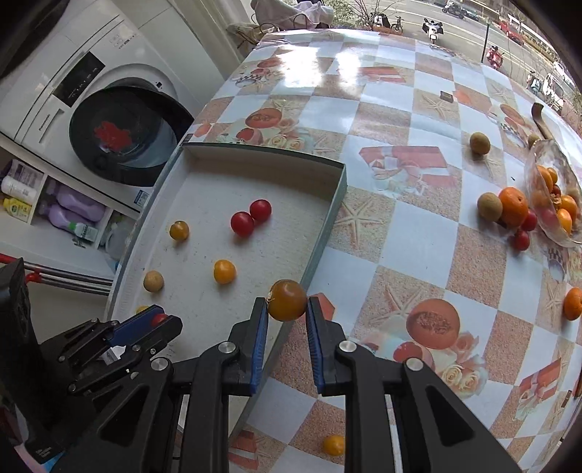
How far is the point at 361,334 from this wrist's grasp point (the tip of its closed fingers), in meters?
0.078

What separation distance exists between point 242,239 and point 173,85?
95.6 centimetres

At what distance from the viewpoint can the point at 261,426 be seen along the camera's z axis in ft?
0.538

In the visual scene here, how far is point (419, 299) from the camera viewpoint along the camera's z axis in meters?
0.157

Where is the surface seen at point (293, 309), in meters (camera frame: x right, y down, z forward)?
(0.004, 0.031, 0.110)

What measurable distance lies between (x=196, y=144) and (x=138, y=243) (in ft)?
0.465

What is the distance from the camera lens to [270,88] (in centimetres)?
27.7

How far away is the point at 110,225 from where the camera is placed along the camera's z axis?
775 millimetres

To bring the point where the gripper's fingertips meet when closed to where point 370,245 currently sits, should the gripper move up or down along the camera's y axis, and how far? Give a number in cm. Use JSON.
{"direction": "up", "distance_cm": 3.9}

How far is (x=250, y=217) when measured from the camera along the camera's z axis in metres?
0.200

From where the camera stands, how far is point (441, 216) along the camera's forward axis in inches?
6.56

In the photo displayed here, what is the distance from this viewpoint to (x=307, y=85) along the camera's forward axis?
0.257 m

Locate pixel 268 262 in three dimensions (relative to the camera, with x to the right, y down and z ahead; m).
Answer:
(-0.015, 0.013, 0.200)

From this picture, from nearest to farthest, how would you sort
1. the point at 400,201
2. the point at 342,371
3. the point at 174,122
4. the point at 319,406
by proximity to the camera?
1. the point at 342,371
2. the point at 319,406
3. the point at 400,201
4. the point at 174,122

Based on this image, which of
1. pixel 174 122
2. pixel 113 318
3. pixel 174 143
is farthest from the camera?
pixel 174 143

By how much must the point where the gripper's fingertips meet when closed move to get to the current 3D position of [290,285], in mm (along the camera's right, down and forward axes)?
(1, -17, -15)

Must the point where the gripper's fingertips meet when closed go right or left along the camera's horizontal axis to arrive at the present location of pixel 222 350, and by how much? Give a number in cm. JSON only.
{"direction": "left", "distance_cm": 2.5}

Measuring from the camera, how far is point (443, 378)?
0.130 metres

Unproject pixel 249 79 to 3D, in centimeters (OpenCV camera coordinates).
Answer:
(-6.3, -29.3, 30.3)

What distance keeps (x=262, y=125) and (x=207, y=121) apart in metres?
0.111

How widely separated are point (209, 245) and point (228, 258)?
1.15 inches

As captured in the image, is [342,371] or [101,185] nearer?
[342,371]

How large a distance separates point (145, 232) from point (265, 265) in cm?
16.4

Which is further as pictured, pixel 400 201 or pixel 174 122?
pixel 174 122

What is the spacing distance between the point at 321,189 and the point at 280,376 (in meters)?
0.176

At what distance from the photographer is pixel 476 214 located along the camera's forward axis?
155 millimetres

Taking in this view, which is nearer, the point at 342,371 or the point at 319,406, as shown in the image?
the point at 342,371
